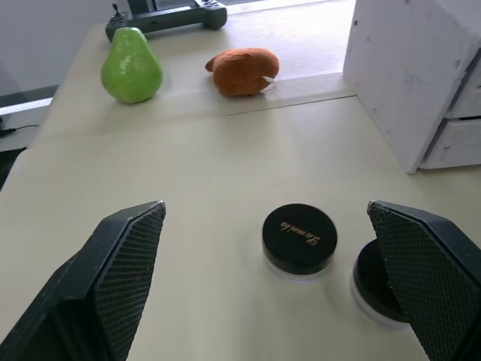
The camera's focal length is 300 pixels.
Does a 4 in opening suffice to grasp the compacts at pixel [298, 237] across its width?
yep

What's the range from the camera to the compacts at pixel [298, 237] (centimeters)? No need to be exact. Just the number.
20

